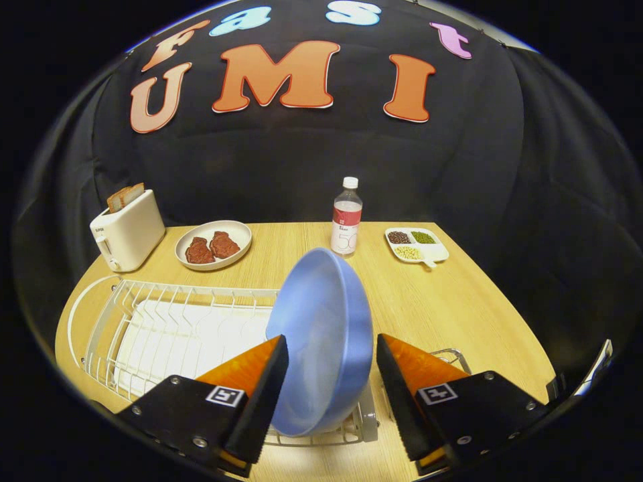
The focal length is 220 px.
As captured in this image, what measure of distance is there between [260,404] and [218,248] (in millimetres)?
456

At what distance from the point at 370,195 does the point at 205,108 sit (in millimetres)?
592

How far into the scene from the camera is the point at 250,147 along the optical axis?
542 mm

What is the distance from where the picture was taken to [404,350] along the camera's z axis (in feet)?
0.348

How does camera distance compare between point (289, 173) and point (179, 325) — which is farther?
point (289, 173)

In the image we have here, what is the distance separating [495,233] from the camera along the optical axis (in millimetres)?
681

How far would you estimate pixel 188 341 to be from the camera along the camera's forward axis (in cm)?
25.5

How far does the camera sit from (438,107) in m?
0.471

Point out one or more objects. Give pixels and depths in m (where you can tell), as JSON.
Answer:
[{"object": "counter", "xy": [465, 301], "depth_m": 0.356}, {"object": "dish rack", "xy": [163, 328], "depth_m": 0.267}, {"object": "upright blue plate", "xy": [324, 335]}, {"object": "toaster", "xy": [127, 230]}, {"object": "square black-and-white marker", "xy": [225, 395], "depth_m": 0.059}, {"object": "bottle", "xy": [347, 216], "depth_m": 0.423}]

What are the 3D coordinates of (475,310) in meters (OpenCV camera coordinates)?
(0.302, 0.153, 0.330)

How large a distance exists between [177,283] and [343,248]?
0.367 m

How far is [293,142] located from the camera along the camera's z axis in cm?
54.5

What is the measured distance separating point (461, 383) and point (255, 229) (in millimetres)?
585

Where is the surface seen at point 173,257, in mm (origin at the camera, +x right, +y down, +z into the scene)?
(-361, 41, 443)

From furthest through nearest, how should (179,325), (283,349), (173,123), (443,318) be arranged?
1. (173,123)
2. (443,318)
3. (179,325)
4. (283,349)

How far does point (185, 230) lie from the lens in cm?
55.0

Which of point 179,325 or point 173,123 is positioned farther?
point 173,123

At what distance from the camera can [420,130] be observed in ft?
1.713
